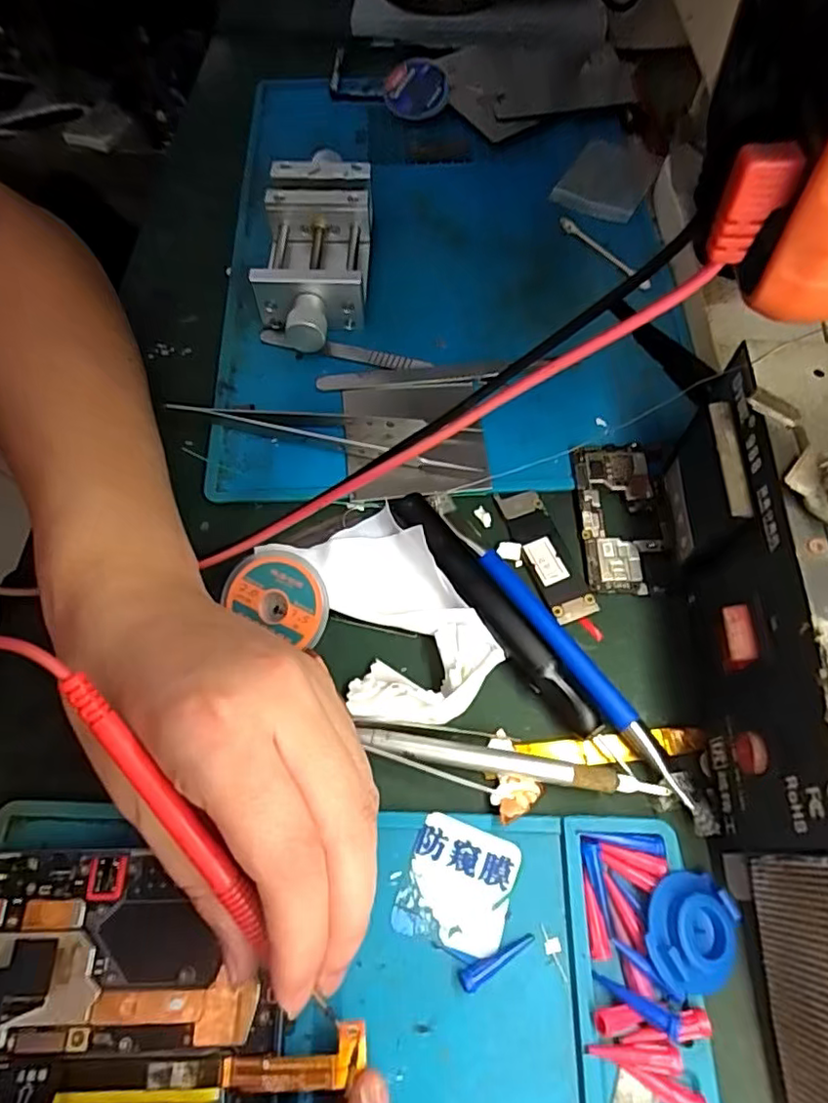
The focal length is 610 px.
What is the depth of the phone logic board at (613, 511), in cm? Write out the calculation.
Edges: (607, 446), (632, 595)
True size parallel to the image plane ≈ 6.8 cm
Size in pixels = sqrt((632 - 607)^2 + (595 - 446)^2) = 151 px
Depth = focal length * true size / size in pixels = 610 * 6.8 / 151 = 27.5 cm
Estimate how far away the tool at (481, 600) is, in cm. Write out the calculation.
Edges: (401, 497), (593, 734)
True size parallel to the image plane ≈ 12.5 cm
Size in pixels = sqrt((593 - 401)^2 + (734 - 497)^2) = 305 px
Depth = focal length * true size / size in pixels = 610 * 12.5 / 305 = 25.0 cm
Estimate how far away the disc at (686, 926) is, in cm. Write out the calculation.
Edges: (690, 871), (690, 998)
True size parallel to the image plane ≈ 4.2 cm
Size in pixels = 998 - 871 = 127 px
Depth = focal length * true size / size in pixels = 610 * 4.2 / 127 = 20.2 cm
